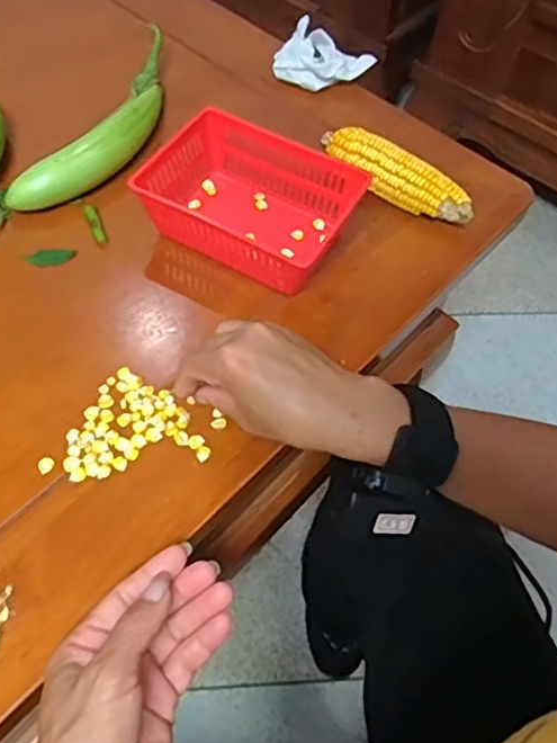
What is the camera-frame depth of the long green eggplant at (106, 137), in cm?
59.2
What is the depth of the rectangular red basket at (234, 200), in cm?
52.4
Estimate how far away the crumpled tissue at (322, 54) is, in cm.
65.9
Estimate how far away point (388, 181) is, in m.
0.55
